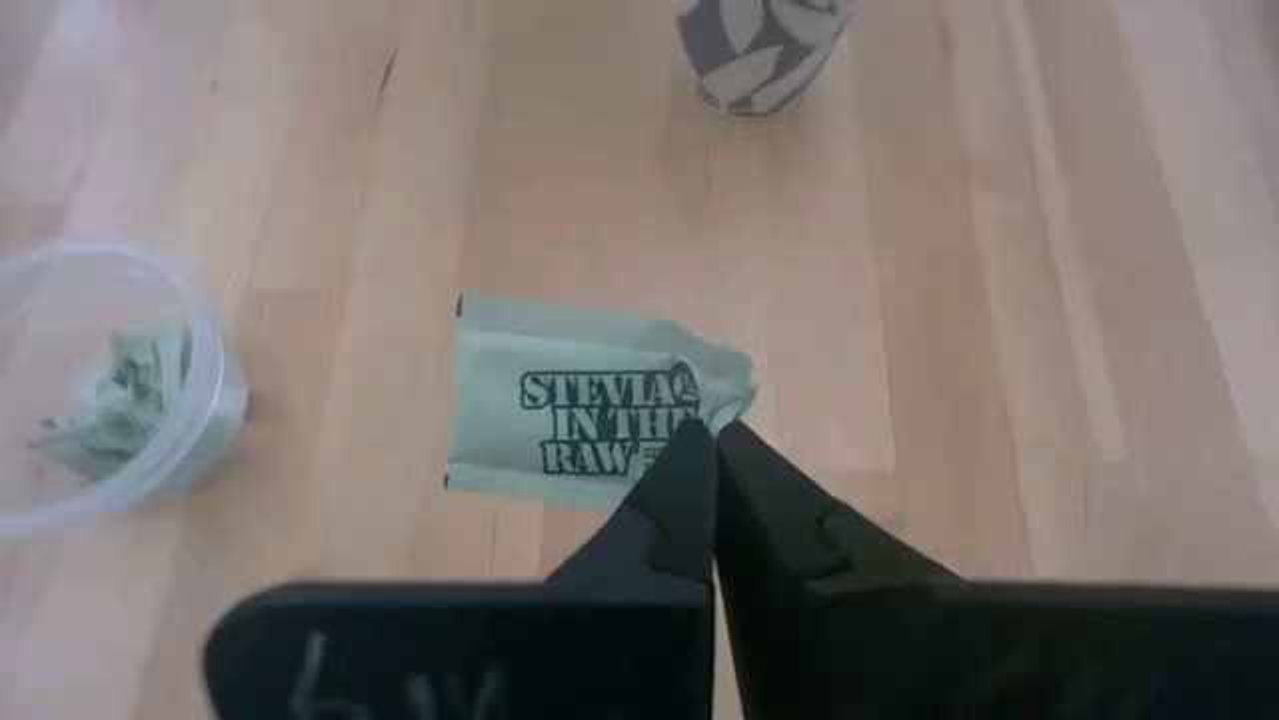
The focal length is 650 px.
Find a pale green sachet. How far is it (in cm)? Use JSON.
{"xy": [584, 381], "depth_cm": 10.5}
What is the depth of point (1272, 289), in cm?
28.4
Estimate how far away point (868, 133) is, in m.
0.315
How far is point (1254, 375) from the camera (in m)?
0.270
